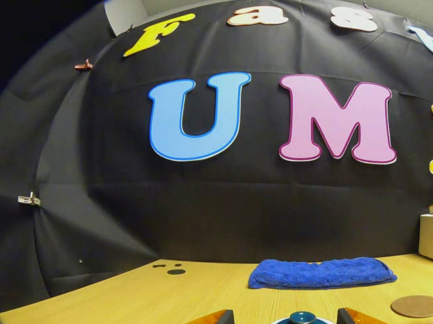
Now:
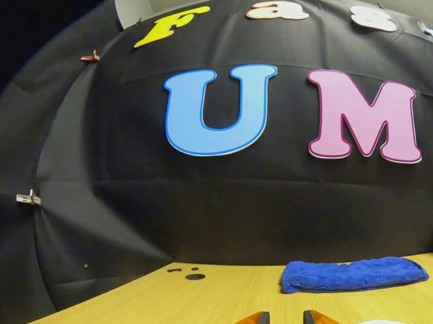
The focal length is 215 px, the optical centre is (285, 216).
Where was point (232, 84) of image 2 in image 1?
[209, 92]
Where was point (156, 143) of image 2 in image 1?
[142, 148]
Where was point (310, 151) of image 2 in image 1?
[280, 154]
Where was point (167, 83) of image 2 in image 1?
[151, 93]
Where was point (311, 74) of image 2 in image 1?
[284, 79]
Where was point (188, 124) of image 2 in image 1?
[169, 132]
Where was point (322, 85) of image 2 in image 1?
[293, 90]
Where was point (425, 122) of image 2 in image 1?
[403, 122]
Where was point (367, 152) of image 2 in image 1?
[337, 154]
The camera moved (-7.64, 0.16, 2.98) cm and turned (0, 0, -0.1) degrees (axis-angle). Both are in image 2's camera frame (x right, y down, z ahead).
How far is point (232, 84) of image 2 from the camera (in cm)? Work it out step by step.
In image 1: (209, 92)
Lens distortion: too large to triangulate
Estimated depth ≈ 48.7 cm
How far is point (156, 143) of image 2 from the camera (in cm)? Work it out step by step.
In image 1: (142, 148)
Lens distortion: too large to triangulate
Estimated depth ≈ 49.7 cm
